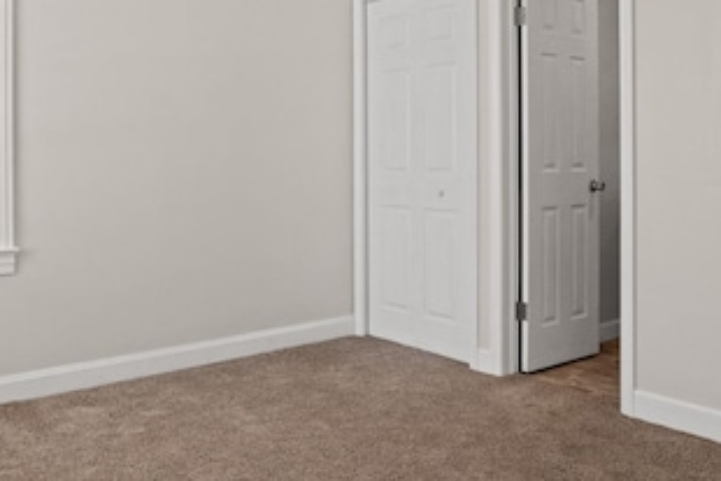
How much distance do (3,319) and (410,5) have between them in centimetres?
276

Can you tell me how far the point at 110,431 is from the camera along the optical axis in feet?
11.2

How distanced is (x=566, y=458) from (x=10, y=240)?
2.58 m

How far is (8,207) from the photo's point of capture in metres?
3.64

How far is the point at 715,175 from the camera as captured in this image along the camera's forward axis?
3287 mm

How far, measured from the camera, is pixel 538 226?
14.1 feet

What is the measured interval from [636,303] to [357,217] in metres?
1.91

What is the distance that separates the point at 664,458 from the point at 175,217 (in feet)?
8.36

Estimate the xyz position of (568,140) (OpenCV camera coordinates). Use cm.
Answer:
(113, -56, 441)

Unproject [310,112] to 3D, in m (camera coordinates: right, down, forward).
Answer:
(-0.30, -0.78, 4.77)

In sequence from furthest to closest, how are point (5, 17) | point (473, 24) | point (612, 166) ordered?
point (612, 166), point (473, 24), point (5, 17)

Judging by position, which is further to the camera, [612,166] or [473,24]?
[612,166]

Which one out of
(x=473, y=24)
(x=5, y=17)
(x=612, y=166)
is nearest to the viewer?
(x=5, y=17)

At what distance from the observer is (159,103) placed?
13.5ft

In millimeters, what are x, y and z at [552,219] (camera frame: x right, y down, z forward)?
(1021, -124, 4367)

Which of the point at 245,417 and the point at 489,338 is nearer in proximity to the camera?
the point at 245,417

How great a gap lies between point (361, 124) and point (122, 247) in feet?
5.52

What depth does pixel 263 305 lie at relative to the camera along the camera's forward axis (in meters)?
4.65

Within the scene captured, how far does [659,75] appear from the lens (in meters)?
3.43

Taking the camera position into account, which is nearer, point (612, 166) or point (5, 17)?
point (5, 17)

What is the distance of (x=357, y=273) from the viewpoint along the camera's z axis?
5.06 m

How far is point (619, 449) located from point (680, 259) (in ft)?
2.68

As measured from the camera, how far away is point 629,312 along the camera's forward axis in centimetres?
362
